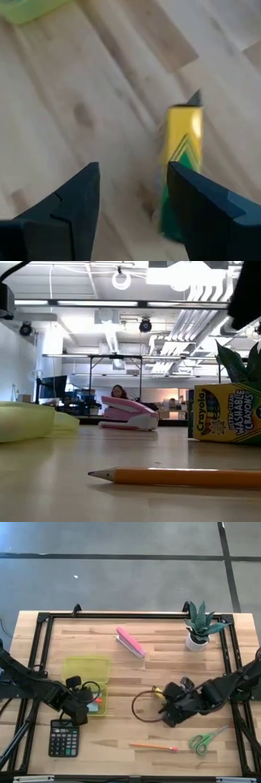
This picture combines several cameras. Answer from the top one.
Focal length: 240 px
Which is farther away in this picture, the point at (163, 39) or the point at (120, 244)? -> The point at (163, 39).
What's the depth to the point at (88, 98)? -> 0.268 meters.
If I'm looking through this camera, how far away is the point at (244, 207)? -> 0.067 meters.
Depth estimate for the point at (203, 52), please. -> 0.279 meters.
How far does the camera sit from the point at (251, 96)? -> 0.269 meters.
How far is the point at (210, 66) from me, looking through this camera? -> 0.275 meters.
